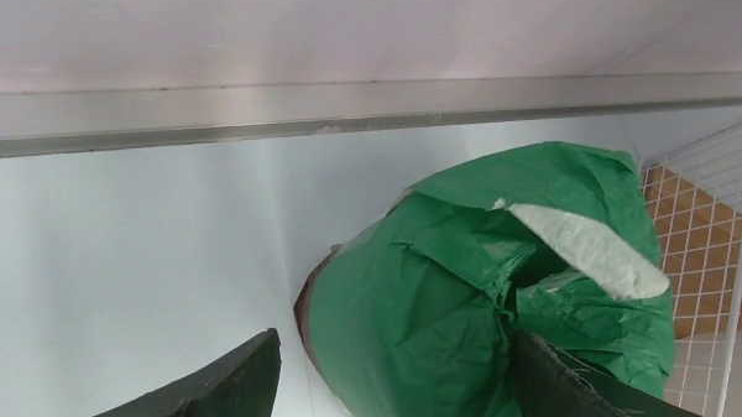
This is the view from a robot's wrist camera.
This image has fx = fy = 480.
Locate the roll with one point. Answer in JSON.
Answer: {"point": [458, 329]}
